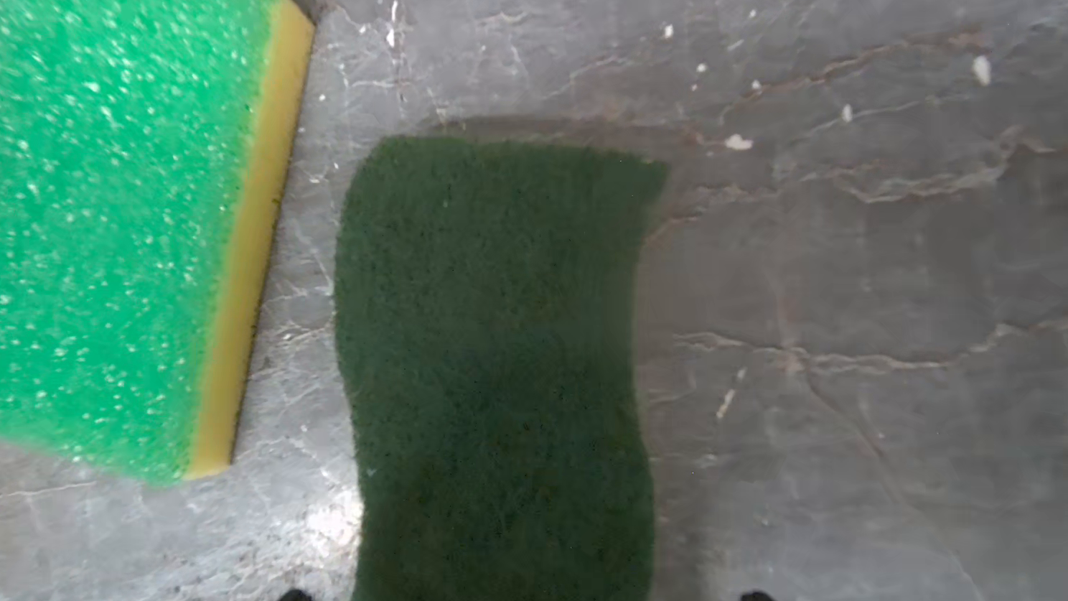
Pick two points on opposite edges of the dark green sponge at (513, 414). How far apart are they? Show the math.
Physical size ≈ 6.4 cm
Edges: (350, 408), (638, 419)
Size in pixels = √((638 − 350)² + (419 − 408)²) = 288 px
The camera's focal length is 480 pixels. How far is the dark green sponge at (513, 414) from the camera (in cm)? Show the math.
Depth = focal length × physical size ÷ size in pixels = 480 × 6.4 ÷ 288 = 10.7 cm
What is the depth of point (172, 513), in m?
0.14
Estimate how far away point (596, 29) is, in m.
0.12
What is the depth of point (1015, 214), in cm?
11.7
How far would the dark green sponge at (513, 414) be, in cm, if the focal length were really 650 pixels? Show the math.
Depth = focal length × physical size ÷ size in pixels = 650 × 6.4 ÷ 288 = 14.4 cm
